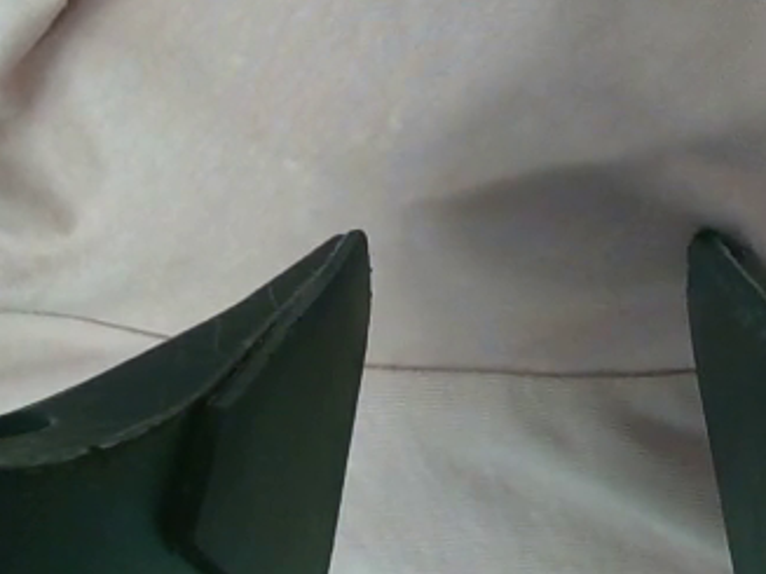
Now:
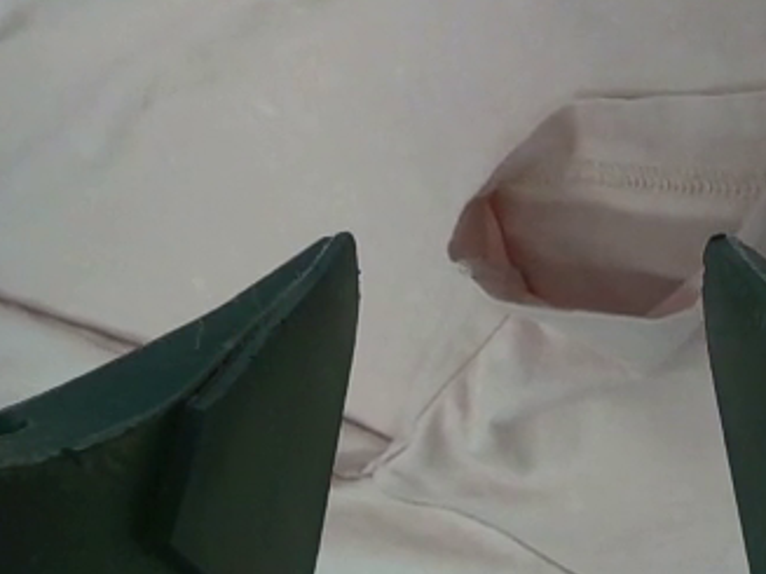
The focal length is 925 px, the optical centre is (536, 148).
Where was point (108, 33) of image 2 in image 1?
out of view
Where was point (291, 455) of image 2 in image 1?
on the gripper
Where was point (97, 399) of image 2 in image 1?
on the gripper
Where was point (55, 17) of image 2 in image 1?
out of view
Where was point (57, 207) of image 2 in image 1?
out of view
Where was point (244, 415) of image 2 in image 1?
on the gripper
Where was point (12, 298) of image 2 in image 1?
out of view
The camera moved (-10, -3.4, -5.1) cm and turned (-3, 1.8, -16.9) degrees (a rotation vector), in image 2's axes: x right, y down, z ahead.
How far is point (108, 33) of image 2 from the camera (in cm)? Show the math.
Match in image 1: out of view, so can't triangulate
Estimated depth ≈ 30.0 cm
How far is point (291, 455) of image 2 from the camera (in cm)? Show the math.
Match in image 1: it moves with the camera, so can't triangulate
Estimated depth ≈ 10.9 cm
